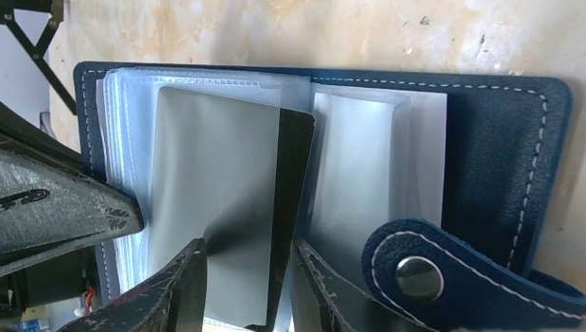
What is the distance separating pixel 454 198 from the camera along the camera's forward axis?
105 mm

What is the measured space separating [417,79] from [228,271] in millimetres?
87

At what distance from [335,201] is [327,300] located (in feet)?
0.140

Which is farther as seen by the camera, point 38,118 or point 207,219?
point 38,118

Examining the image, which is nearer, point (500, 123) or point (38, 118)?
point (500, 123)

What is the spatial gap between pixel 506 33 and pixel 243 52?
10.6cm

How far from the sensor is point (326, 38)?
5.47 inches

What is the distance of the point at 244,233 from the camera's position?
0.448 ft

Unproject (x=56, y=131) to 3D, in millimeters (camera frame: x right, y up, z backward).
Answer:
(-317, 47, -524)

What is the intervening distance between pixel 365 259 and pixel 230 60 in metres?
0.122

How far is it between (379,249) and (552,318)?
3.4cm

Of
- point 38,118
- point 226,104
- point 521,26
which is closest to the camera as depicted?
point 521,26

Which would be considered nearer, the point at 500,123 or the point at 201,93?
the point at 500,123

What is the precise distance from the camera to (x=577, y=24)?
87mm

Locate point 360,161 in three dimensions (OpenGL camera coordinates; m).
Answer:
(0.019, 0.001, -0.119)

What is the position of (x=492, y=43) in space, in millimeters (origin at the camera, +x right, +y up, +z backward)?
(46, 28, -99)

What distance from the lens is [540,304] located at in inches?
3.14

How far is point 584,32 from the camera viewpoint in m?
0.086

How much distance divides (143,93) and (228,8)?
0.067 metres

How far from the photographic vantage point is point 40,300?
1.163ft

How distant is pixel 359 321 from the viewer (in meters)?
0.078

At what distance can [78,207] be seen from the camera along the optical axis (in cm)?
14.3

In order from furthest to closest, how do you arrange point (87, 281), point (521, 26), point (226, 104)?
point (87, 281)
point (226, 104)
point (521, 26)
